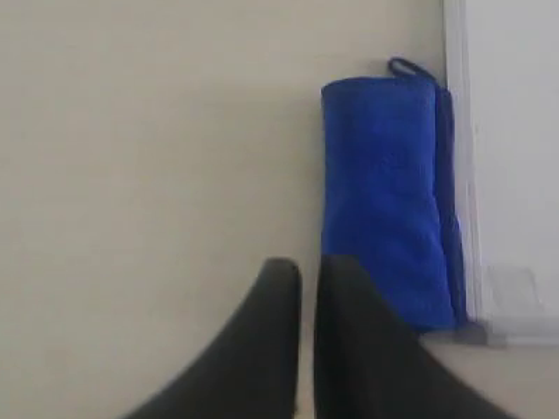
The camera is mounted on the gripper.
The distance between the lens and the blue cloth at (383, 200) is 38.4 centimetres.
Checking the spot at pixel (534, 168) against the spot at pixel (34, 28), the farther from the camera turns out to be the spot at pixel (34, 28).
The distance separating the blue cloth at (383, 200) and the spot at pixel (482, 370) is roughly 11.3 centimetres.
